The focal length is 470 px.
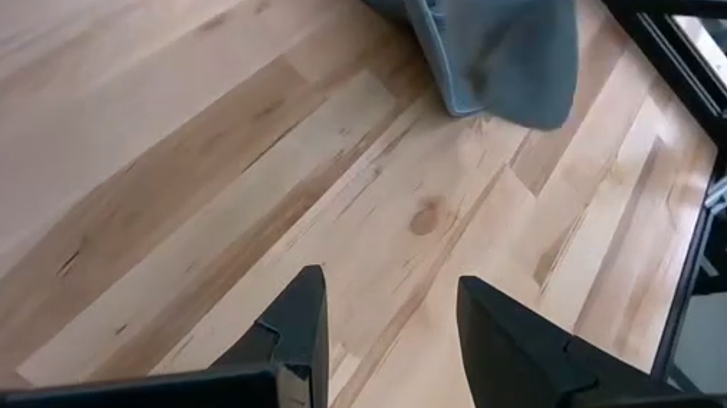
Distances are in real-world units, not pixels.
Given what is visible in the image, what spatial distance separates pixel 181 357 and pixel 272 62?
0.195 metres

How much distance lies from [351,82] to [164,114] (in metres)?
0.133

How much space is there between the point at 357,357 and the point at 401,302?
0.158ft

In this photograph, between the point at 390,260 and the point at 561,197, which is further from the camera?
the point at 561,197

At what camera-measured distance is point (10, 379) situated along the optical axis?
20.9 cm

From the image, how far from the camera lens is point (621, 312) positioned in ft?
1.332

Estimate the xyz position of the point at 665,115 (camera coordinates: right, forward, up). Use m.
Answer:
(0.366, 0.548, 0.107)

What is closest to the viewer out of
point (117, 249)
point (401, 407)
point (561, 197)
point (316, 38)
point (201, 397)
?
point (201, 397)

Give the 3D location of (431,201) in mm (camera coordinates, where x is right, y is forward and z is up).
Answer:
(51, 347, 1)

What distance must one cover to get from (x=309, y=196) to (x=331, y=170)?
2.5 centimetres

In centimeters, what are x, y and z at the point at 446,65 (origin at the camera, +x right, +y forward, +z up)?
(6.0, 33.8, 10.0)

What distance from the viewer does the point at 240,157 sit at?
290 mm

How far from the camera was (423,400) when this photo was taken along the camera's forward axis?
0.295 meters

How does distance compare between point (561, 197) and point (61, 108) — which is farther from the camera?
point (561, 197)

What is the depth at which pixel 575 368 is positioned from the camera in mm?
63

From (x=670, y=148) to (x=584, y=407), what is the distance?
588mm

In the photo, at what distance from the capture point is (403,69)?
1.227 feet

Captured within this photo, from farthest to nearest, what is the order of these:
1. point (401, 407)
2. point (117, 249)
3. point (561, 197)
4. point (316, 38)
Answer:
point (561, 197)
point (316, 38)
point (401, 407)
point (117, 249)

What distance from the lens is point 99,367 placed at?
0.739ft

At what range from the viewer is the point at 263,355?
6.8cm

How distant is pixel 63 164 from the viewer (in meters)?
0.246

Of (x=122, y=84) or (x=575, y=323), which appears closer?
(x=122, y=84)

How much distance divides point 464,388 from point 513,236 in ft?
0.425
